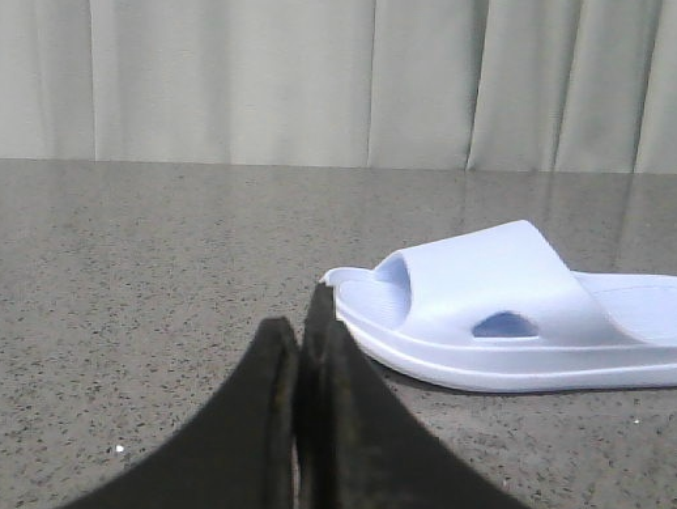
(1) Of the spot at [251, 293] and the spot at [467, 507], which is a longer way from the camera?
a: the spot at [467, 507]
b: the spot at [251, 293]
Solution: b
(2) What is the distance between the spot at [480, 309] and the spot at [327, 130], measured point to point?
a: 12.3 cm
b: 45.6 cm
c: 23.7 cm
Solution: b
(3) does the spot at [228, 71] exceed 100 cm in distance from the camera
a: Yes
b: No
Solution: b
